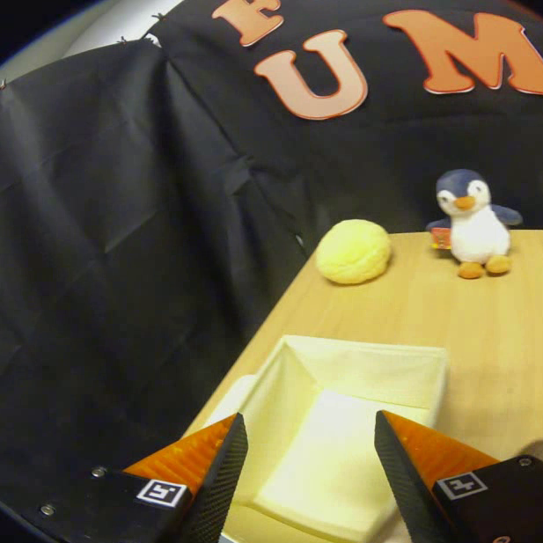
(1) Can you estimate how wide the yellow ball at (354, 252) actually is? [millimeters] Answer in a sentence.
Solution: The span of the yellow ball at (354, 252) from edge to edge is 157mm.
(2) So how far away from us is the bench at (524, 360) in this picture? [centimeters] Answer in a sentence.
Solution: The z-distance from the camera to the bench at (524, 360) is 32.4cm.
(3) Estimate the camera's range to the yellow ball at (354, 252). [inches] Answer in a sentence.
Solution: From where the picture was taken, the yellow ball at (354, 252) is about 22.4in away.
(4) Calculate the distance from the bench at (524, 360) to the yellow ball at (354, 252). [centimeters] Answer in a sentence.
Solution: In the real scene, the bench at (524, 360) and the yellow ball at (354, 252) are separated by 39.4cm, point to point.
